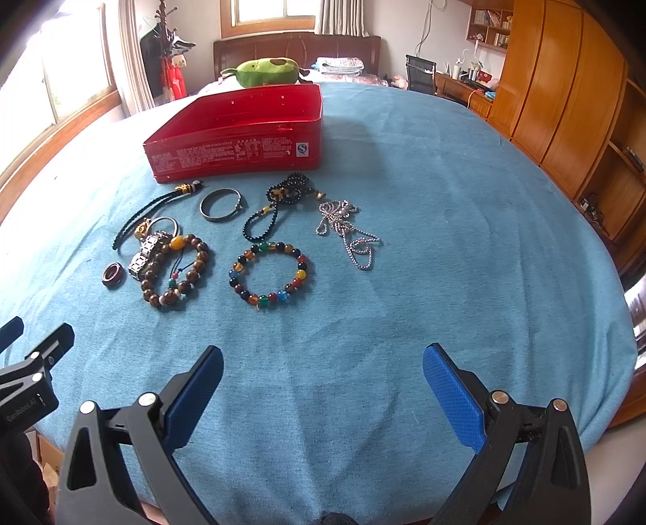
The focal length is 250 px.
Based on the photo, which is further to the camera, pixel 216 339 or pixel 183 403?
pixel 216 339

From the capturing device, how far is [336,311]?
0.195 metres

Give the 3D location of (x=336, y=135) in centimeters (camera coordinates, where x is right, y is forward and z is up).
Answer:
(2.6, 37.1, 23.6)

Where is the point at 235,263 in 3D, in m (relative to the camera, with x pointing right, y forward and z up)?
(-0.077, 0.213, 0.011)

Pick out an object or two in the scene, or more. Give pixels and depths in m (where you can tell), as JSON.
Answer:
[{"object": "colourful bracelet", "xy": [268, 274]}, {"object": "open red tin", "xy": [238, 133], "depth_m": 0.267}]

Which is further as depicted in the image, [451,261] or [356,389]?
[451,261]

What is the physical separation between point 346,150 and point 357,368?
30.8 centimetres

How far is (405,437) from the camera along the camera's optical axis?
13.8cm

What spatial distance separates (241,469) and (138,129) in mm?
816

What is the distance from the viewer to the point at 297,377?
0.164 metres

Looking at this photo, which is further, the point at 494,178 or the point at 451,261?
the point at 494,178

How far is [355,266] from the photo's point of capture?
0.220 meters

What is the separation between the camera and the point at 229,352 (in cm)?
17.2

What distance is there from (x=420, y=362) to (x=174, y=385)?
0.165m

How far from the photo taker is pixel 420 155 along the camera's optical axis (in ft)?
1.143

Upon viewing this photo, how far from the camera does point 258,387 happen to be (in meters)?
0.158

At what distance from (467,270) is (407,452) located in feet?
0.584

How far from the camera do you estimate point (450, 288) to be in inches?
8.19
